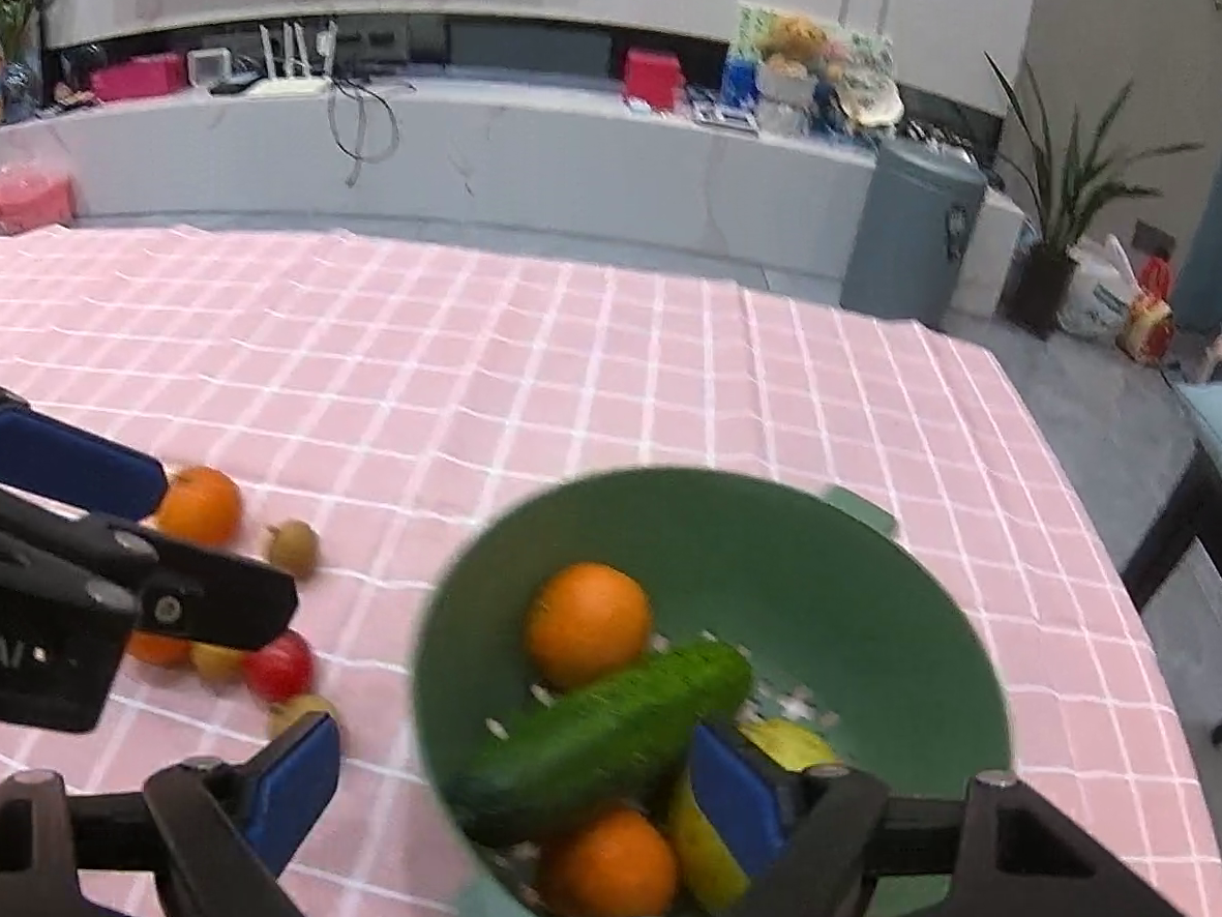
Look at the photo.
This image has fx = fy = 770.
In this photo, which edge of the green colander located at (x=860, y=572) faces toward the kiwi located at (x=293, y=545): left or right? Left
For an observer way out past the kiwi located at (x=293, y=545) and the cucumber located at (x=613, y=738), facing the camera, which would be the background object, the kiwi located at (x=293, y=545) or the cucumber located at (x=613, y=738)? The cucumber
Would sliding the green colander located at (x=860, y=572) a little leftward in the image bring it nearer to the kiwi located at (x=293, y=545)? Yes
